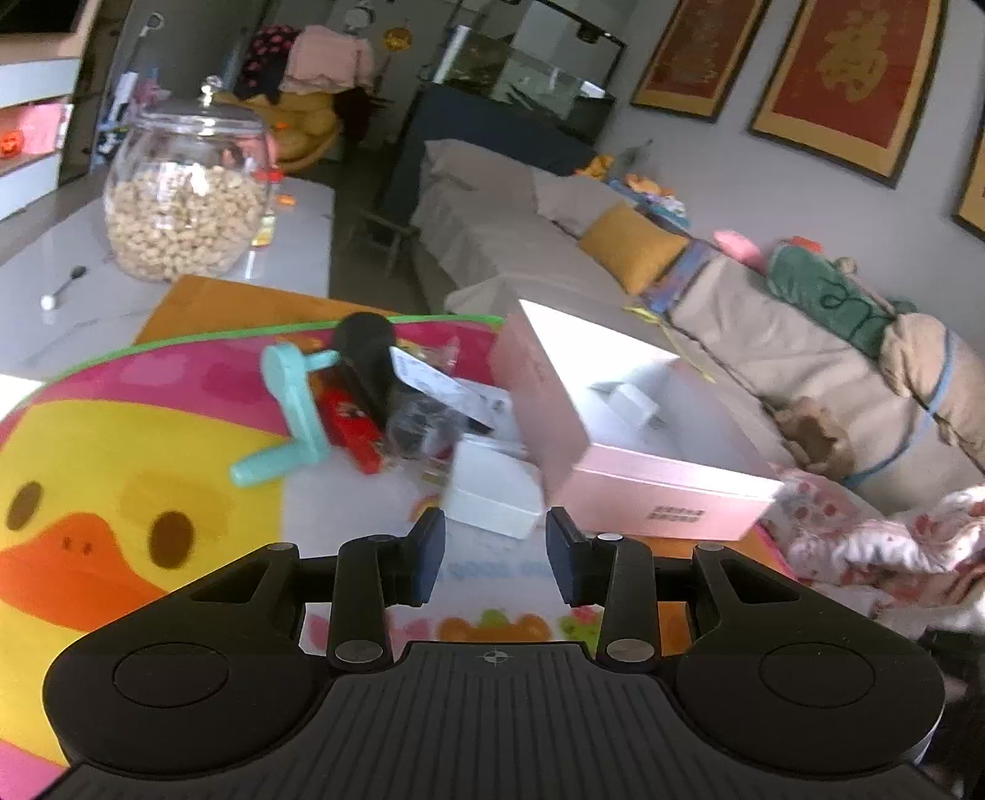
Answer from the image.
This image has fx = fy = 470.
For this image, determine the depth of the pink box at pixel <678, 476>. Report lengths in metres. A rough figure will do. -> approx. 0.28 m
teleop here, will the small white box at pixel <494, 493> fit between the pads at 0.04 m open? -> no
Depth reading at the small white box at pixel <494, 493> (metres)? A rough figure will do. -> approx. 0.25 m
